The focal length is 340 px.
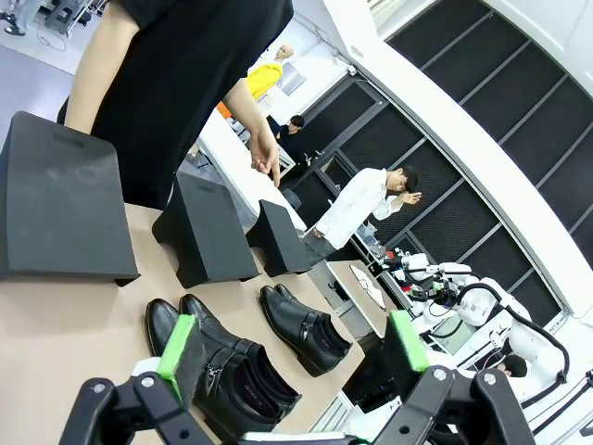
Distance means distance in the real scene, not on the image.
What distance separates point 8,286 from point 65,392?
153mm

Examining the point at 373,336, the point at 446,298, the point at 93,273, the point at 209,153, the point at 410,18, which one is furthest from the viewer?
the point at 410,18

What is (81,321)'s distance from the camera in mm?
383

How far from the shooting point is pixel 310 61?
182.03 inches

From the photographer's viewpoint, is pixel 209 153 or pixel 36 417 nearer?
pixel 36 417

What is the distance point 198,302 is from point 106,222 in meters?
0.222

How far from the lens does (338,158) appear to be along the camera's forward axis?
4.729 m

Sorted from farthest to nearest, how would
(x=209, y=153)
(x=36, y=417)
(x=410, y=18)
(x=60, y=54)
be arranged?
(x=410, y=18)
(x=60, y=54)
(x=209, y=153)
(x=36, y=417)

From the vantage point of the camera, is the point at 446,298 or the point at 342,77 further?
the point at 342,77

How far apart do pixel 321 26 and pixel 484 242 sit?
3.567 meters

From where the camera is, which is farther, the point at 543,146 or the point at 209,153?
the point at 543,146

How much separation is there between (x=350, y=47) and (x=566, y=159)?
3.198m

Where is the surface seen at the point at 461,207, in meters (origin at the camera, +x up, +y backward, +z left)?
(0.258, -3.911, -2.102)

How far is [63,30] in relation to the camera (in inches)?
92.44

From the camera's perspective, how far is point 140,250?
1.971 feet

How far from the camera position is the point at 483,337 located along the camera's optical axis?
2.417 metres

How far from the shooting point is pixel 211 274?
2.083 feet

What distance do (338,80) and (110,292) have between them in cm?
475.1

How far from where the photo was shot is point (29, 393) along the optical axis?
0.248 m

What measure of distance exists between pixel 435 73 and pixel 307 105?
188.1cm

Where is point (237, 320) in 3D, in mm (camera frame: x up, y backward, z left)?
(-202, -705, 127)

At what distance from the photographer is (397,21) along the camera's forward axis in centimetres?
414.9

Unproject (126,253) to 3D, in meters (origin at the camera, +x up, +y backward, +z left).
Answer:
(-0.039, -0.458, 0.254)
